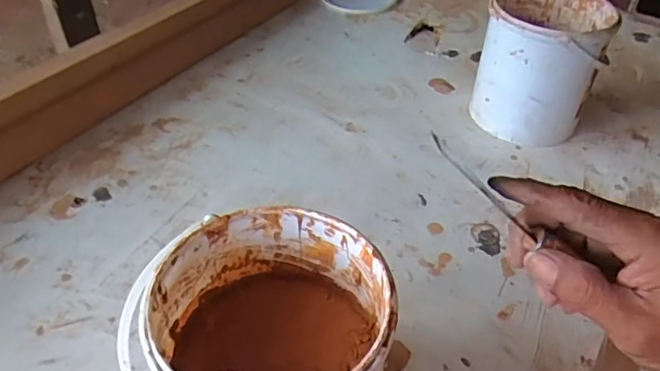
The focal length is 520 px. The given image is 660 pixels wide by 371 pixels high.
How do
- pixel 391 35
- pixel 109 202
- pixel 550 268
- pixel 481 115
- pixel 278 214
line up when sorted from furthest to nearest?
pixel 391 35 > pixel 481 115 > pixel 109 202 > pixel 278 214 > pixel 550 268

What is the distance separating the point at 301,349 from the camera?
1.457 feet

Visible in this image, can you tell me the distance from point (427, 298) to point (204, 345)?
0.269 metres

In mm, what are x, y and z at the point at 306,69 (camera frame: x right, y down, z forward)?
(-44, -216, 968)

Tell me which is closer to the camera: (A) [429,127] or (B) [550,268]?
(B) [550,268]

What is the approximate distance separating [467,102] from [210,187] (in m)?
0.459

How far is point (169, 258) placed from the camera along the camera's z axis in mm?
406

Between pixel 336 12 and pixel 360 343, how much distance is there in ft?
2.817

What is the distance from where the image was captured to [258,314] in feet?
1.540

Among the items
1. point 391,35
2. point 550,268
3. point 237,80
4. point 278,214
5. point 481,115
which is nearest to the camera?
point 550,268

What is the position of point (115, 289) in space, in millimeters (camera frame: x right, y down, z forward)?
(-244, 118, 605)

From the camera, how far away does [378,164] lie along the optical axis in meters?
0.767

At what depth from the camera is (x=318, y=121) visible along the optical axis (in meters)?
0.840

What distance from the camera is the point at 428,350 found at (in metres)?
0.552

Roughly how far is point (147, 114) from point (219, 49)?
9.35 inches

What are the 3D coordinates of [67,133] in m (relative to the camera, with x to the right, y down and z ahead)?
(-0.387, -0.076, 0.776)

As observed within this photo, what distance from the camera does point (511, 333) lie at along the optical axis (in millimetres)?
565

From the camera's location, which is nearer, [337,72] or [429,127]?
[429,127]

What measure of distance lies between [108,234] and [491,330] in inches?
18.66

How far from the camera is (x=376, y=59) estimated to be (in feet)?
3.258

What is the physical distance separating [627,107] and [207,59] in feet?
2.501

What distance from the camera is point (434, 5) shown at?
3.918 ft
